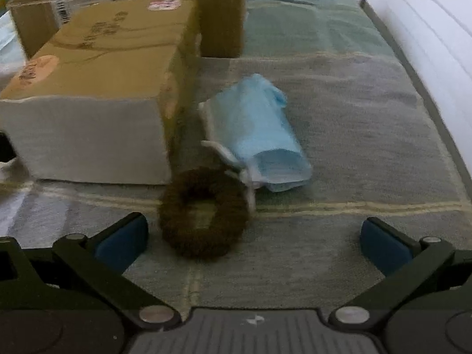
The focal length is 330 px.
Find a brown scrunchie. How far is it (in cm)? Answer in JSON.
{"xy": [208, 243], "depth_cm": 13.7}
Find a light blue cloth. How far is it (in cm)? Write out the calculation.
Position in the image: (248, 128)
Opposite edges: (217, 151), (289, 125)
Size in pixels = √((289 − 217)² + (151 − 125)²) = 77 px
True size ≈ 3.8 cm
Depth = focal length × true size ÷ size in pixels = 330 × 3.8 ÷ 77 = 16.3 cm
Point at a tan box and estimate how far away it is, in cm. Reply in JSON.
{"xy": [94, 108], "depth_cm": 13.5}
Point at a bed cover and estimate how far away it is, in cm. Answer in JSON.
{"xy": [361, 124], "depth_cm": 20.5}
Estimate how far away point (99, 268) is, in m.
0.070
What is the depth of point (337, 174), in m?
0.176
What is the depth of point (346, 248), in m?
0.144
